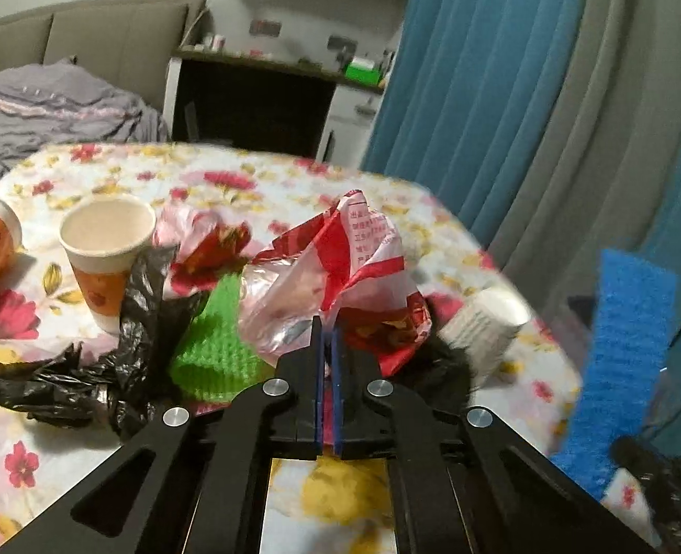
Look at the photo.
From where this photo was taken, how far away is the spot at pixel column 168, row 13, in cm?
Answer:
The range from the camera to the spot at pixel column 168, row 13 is 96.2 cm.
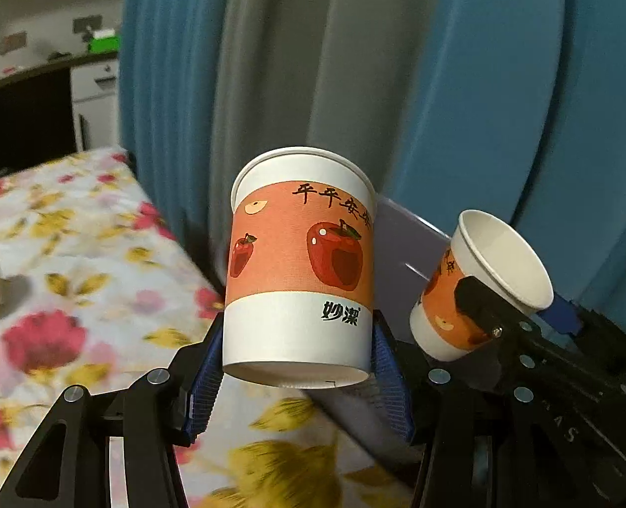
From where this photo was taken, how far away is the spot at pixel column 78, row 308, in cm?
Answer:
The range from the camera to the spot at pixel column 78, row 308 is 18.7 cm.
